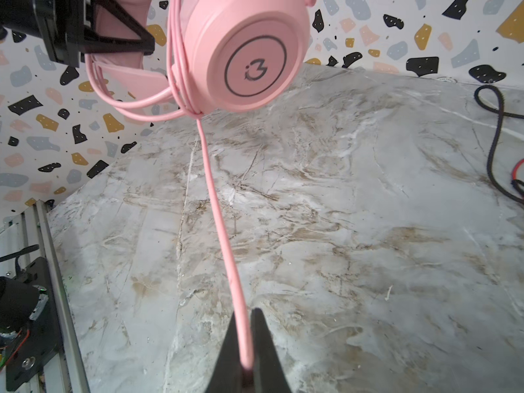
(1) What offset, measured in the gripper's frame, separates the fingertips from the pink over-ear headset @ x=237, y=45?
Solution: It needs 0.4 cm left, 10.5 cm up and 11.9 cm forward.
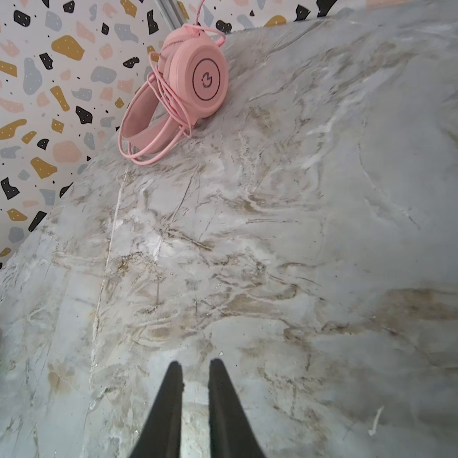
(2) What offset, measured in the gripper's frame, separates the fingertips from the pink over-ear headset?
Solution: It needs 0.7 cm left, 9.4 cm up and 34.4 cm forward.
